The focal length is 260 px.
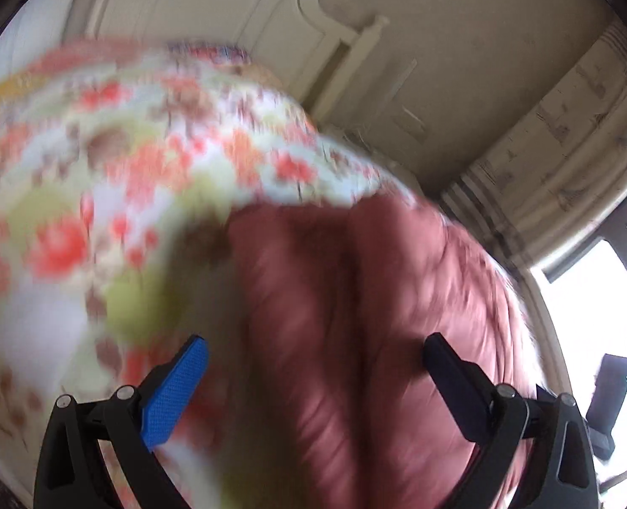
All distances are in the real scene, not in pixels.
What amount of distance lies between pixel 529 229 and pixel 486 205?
0.761 ft

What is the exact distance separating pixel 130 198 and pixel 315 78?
3.243ft

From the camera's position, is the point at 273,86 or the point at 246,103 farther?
the point at 273,86

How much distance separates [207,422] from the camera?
124 millimetres

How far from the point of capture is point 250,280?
140 mm

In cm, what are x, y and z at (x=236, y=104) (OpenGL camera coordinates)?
(-10.6, 20.8, -30.9)

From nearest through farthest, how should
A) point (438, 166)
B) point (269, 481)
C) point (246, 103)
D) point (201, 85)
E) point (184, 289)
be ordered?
point (269, 481) < point (184, 289) < point (201, 85) < point (246, 103) < point (438, 166)

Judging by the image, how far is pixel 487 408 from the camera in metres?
0.060

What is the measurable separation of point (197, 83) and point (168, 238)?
25.1cm

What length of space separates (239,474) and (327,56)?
1145 mm

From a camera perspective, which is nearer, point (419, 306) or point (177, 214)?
point (419, 306)

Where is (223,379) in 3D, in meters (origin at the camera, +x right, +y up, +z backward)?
(-0.058, -0.079, -0.146)

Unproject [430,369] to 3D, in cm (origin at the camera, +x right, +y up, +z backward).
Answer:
(5.4, -5.2, -10.3)

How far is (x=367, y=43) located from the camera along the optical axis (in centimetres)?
73.8

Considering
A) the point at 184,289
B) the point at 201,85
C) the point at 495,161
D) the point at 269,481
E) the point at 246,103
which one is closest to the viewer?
the point at 269,481

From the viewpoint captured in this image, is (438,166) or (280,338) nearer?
(280,338)

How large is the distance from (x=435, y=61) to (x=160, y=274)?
117.0 centimetres

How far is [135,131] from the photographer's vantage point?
0.182 meters

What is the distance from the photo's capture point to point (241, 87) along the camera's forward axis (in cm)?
33.6

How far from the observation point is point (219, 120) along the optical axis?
0.269m

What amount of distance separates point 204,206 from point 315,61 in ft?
3.114

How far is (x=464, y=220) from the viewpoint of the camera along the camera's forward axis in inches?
35.53

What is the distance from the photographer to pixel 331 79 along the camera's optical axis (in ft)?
2.855
